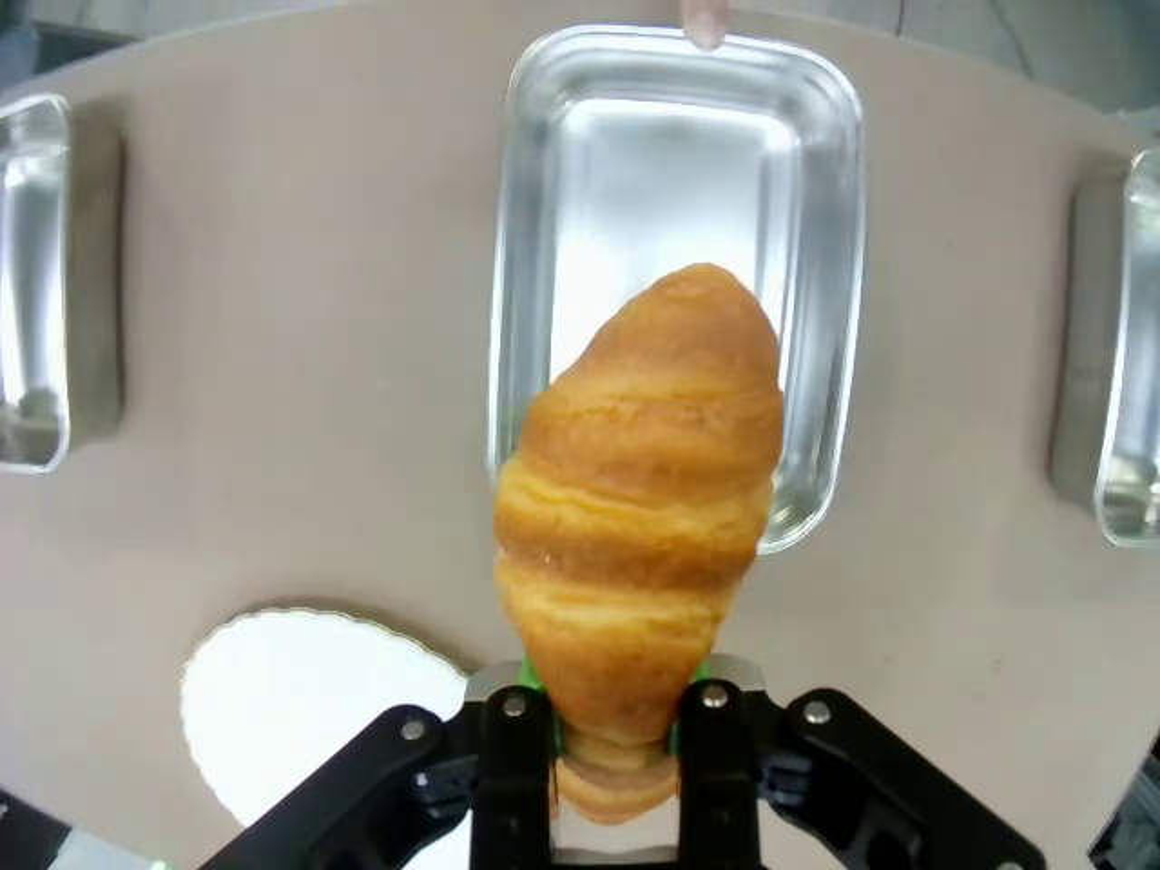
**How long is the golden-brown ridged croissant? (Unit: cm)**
approx. 8.7 centimetres

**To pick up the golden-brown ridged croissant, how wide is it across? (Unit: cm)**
approx. 4.7 centimetres

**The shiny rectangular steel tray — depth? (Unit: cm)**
approx. 24.0 centimetres

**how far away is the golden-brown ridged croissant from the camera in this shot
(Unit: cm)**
approx. 10.7 centimetres

